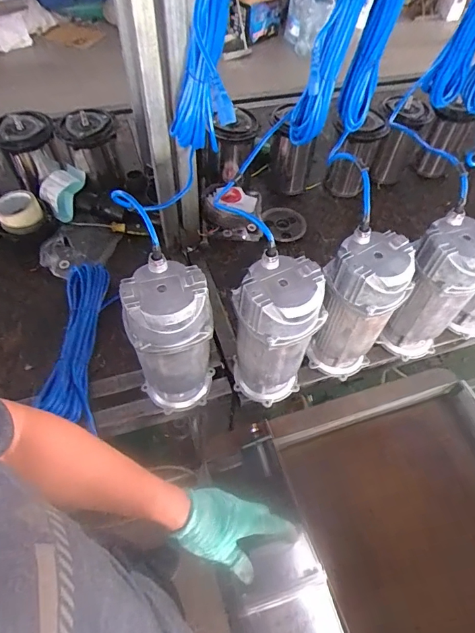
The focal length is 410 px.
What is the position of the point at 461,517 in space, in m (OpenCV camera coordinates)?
(0.455, 0.408, 0.833)

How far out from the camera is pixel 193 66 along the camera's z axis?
0.66 meters

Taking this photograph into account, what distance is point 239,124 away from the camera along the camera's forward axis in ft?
3.48

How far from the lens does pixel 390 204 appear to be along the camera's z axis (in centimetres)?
122.6

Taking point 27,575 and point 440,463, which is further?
point 440,463

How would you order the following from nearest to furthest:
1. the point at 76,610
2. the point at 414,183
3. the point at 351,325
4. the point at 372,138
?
1. the point at 76,610
2. the point at 351,325
3. the point at 372,138
4. the point at 414,183

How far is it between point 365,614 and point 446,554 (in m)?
0.20

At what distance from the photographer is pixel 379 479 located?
2.965 ft

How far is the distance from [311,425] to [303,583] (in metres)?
0.30

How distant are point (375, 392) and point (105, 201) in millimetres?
788

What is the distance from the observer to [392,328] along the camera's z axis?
34.41 inches

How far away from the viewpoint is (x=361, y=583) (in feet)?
2.76

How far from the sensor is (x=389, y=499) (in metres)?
0.89

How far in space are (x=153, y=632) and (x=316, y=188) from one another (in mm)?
1144

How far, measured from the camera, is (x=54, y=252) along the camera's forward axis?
0.99 m

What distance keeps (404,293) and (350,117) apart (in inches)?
15.79

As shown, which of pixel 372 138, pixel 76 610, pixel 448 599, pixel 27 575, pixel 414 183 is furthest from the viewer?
pixel 414 183

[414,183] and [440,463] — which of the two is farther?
[414,183]

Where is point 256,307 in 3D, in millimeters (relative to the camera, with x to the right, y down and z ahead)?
(28, -13, 583)

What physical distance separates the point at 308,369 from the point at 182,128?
1.736 ft

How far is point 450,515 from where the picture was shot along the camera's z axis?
84.2 cm

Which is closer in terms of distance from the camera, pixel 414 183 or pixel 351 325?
pixel 351 325

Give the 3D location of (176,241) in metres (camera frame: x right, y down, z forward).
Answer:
(-0.153, -0.190, 1.031)
